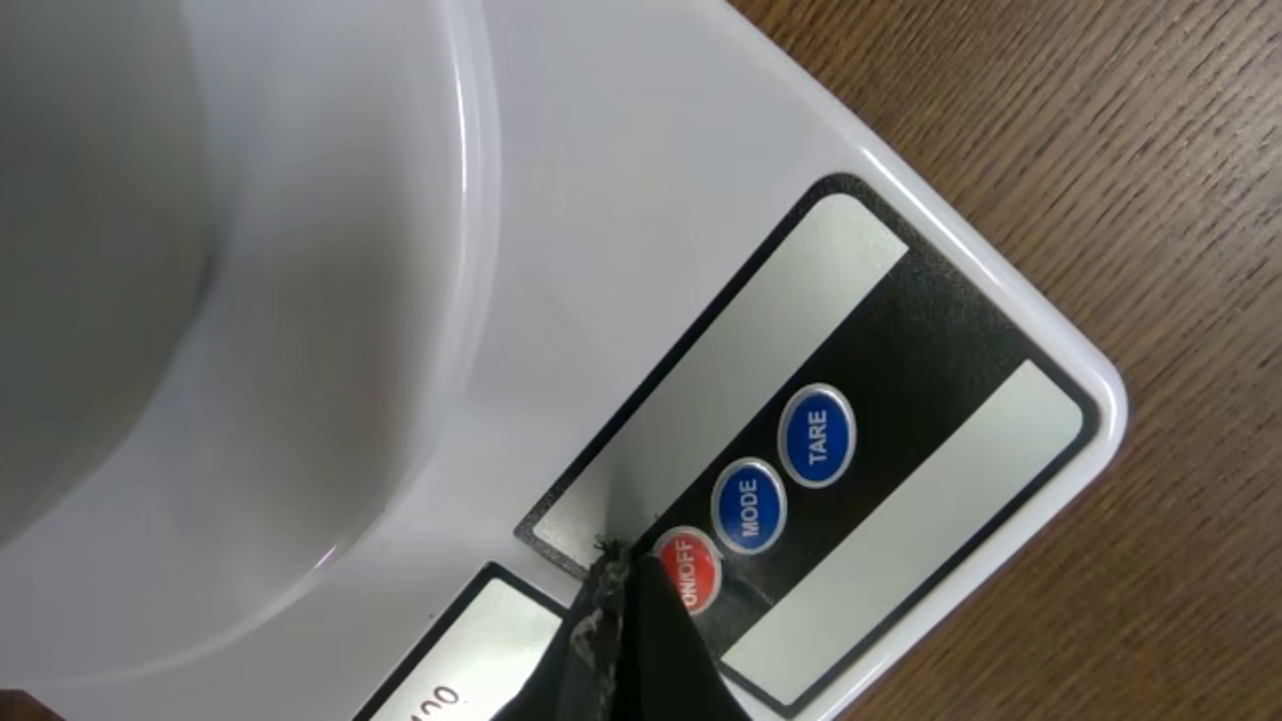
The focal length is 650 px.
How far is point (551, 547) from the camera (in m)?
0.097
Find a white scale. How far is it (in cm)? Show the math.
Position in the image: (786, 387)
Edges: (173, 360), (1106, 360)
Apparent size = 1106 - 173 = 933 px
Real size ≈ 12.3 cm
Depth = focal length * real size / apparent size = 650 * 12.3 / 933 = 8.6 cm
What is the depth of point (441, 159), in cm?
7.4
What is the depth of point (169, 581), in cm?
8.5
